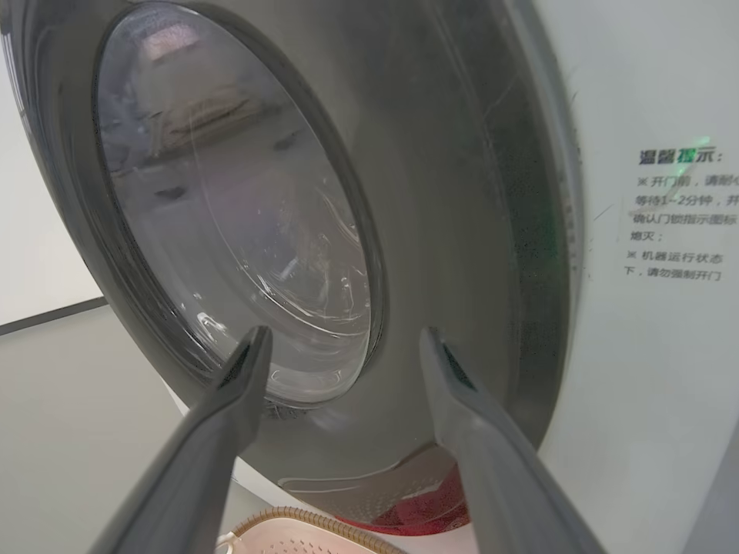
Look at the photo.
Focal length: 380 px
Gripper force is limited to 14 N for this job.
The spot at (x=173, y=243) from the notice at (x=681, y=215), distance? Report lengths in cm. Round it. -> 35
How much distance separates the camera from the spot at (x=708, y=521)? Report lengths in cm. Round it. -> 16
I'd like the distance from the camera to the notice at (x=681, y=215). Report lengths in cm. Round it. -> 12
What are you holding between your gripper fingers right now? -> Nothing; the gripper fingers are open and empty.
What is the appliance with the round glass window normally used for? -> It is normally used for washing clothes.
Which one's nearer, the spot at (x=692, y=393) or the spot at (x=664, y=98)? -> spot at (x=664, y=98)
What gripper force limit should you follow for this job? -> The gripper force limit is 14 N.
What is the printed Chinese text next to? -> It is next to the round washing machine door, on the machine's white front.
